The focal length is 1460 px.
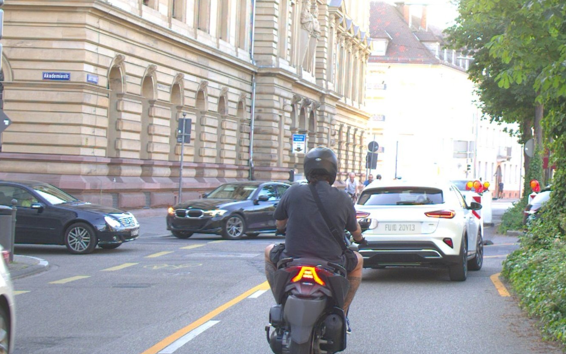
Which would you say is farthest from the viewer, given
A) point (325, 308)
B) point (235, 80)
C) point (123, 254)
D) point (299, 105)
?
point (299, 105)

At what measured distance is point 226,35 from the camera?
52.3m

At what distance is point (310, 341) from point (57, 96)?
28408 mm

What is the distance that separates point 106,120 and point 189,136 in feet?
32.3

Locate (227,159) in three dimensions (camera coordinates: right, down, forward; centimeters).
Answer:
(-203, -64, 5283)

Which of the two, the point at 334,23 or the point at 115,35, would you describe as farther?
the point at 334,23

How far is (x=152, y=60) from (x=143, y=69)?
1106 millimetres

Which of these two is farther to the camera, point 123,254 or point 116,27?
point 116,27

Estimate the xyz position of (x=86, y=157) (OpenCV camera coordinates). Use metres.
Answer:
(-5.05, -0.50, 37.58)

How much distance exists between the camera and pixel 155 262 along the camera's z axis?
25.5 metres

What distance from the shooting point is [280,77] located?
194 feet

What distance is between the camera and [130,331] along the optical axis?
14225mm

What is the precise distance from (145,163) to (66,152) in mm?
4939

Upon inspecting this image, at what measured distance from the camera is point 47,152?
37.8m

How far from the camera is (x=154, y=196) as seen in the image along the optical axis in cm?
4276

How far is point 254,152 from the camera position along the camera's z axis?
5808 cm

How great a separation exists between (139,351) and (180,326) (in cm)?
204

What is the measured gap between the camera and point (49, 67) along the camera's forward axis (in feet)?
124

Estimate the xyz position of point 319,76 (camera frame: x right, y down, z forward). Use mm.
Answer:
(1721, -4657, 67841)

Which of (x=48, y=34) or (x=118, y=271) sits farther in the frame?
(x=48, y=34)

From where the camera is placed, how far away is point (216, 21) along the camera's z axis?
2020 inches

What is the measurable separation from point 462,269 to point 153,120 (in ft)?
76.5

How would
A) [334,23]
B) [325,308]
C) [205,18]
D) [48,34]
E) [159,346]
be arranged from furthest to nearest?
[334,23] → [205,18] → [48,34] → [159,346] → [325,308]
